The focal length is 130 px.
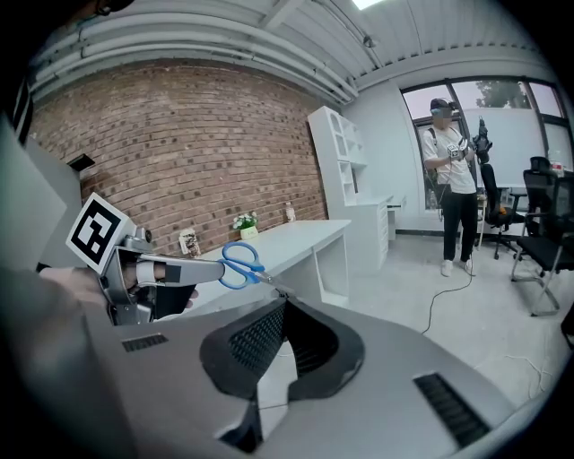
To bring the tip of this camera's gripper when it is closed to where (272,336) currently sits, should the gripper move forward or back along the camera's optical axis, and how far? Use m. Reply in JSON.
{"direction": "back", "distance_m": 0.028}

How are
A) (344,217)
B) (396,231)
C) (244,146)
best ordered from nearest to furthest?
(244,146)
(344,217)
(396,231)

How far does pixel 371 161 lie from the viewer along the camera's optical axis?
191.1 cm

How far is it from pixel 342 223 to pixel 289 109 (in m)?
1.402

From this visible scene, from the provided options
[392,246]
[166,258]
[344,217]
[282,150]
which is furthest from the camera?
[392,246]

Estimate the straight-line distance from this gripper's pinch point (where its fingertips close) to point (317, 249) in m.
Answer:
0.559

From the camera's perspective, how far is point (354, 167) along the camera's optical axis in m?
1.801

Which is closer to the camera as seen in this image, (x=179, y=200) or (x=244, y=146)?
(x=179, y=200)

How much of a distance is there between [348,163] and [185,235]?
5.578ft

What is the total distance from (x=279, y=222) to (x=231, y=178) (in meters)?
0.543

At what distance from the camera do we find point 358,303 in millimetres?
973

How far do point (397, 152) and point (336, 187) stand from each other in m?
1.385

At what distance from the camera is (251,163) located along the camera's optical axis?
1.017 m

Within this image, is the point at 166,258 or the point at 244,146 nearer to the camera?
the point at 166,258

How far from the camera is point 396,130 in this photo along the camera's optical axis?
145.2 cm

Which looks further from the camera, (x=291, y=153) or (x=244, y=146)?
(x=291, y=153)

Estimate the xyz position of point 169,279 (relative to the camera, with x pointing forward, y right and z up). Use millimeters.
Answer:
(113, -125, -52)

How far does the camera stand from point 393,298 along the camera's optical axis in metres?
0.879

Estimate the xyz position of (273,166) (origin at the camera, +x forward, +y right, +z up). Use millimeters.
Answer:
(1151, -122, 575)

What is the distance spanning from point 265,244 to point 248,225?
26.0 centimetres

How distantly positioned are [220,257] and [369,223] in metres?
1.313

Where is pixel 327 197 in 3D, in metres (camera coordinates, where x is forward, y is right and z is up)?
(1.510, 0.466, 0.375)

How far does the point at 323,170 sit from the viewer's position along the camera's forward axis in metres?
1.436

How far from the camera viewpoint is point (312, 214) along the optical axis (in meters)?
1.487

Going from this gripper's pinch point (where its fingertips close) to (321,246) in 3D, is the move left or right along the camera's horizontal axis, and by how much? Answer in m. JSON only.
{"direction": "right", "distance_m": 0.177}

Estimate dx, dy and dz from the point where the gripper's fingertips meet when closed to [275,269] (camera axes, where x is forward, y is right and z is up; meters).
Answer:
(0.364, -0.035, -0.087)

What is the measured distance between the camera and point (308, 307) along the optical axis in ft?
0.281
